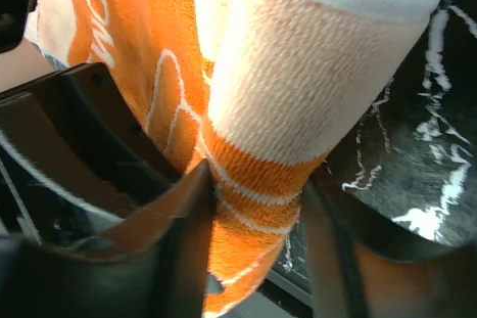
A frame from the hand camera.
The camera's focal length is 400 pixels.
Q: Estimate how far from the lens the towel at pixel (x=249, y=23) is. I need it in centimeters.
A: 9.9 cm
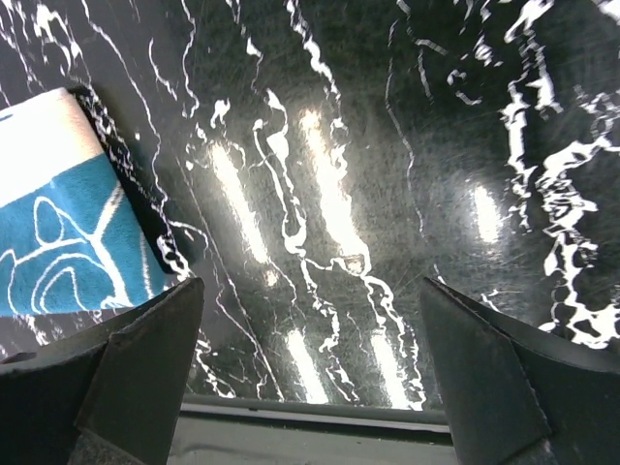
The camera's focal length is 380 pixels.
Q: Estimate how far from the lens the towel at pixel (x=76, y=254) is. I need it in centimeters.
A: 33.7 cm
